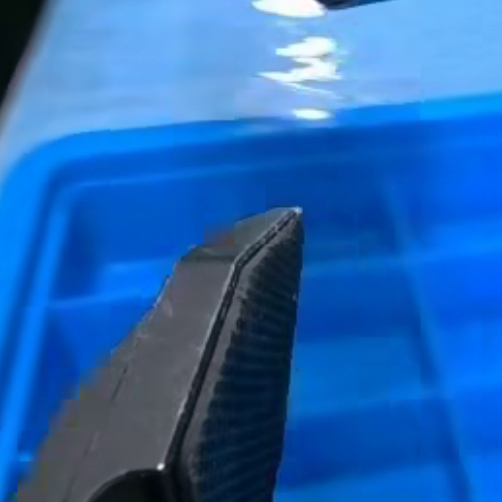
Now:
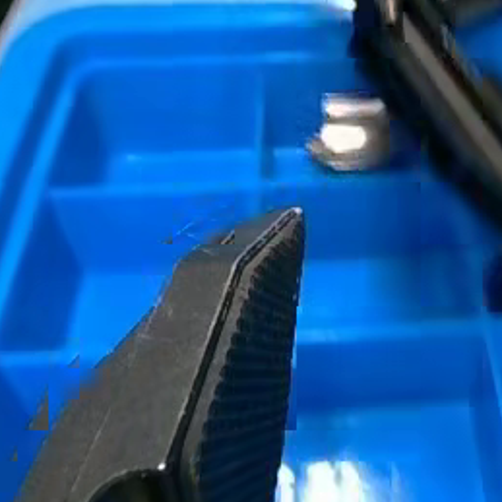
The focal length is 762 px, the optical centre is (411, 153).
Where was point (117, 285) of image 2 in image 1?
hidden
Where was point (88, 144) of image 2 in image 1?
[81, 259]
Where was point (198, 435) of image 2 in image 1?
on the gripper
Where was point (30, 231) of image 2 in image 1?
[38, 343]
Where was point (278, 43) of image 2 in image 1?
[247, 155]
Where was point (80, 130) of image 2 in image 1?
[74, 247]
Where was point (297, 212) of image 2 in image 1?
on the gripper
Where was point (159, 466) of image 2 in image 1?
on the gripper
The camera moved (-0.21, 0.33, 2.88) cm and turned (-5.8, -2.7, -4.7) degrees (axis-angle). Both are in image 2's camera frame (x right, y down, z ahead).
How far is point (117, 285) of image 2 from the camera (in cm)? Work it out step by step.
Match in image 1: hidden, so can't triangulate
Depth by eye ≈ 19.6 cm
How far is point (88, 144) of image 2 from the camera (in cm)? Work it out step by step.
Match in image 1: (81, 259)
Lens distortion: small
Without the rotation = (81, 259) rotated by (5.8, 2.7, 4.7) degrees = (121, 155)
Shift in x = 121 - 88 = 33 px
Pixels from centre = 121 - 411 = -290 px
Depth = (focal length * move right - pixels from centre * move ahead) / shift = (762 * (-0.21) - (-290) * 2.88) / 33 = (-160.02 - (-835.2)) / 33 = 675.18 / 33 = 20.5 cm
